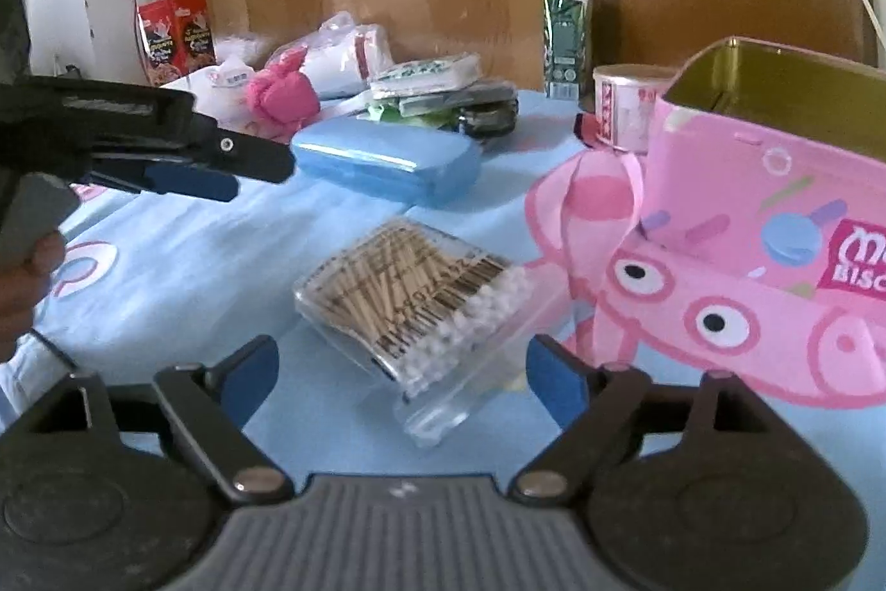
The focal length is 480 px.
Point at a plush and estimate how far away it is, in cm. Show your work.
Pixel: (281, 97)
Edge pixels: (250, 113), (310, 83)
Apparent span = sqrt((310 - 250)^2 + (113 - 83)^2) = 67 px
Real span ≈ 5.9 cm
Distance from the camera = focal length * real span / apparent span = 480 * 5.9 / 67 = 42.3 cm
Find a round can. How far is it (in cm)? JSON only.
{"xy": [624, 106], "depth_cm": 30.3}
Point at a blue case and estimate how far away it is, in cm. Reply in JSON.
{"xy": [387, 161], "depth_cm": 27.0}
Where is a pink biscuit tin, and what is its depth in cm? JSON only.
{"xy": [797, 177], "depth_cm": 14.2}
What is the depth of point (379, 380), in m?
0.165
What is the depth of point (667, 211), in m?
0.198
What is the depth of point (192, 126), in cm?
15.5
